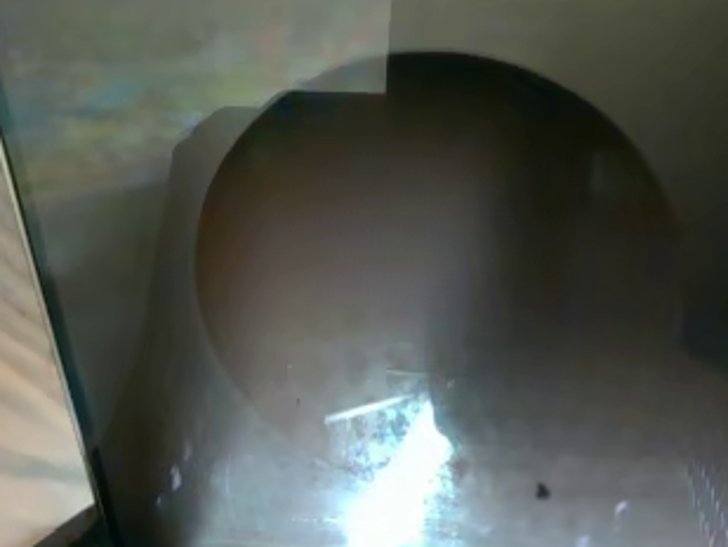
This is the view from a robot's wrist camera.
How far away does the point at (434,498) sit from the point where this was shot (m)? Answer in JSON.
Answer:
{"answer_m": 0.085}
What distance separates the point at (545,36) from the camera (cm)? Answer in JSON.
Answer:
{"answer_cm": 6.2}
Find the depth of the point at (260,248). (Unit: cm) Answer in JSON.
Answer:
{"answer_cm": 7.5}
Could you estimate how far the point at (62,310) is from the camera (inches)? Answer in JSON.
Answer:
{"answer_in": 3.2}
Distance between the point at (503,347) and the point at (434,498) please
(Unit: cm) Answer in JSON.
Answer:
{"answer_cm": 2.1}
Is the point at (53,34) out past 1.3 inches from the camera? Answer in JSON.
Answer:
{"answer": true}
